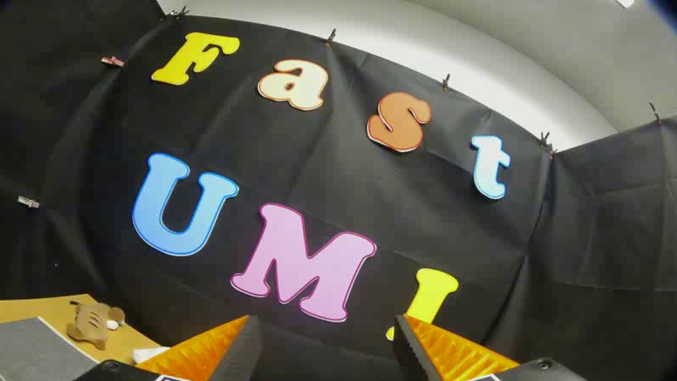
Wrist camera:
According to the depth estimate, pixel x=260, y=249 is 0.772 m from the camera.
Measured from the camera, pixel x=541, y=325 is 0.660 m away.
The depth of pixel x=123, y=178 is 0.772 m.
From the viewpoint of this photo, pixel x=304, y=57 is 0.976 m away.
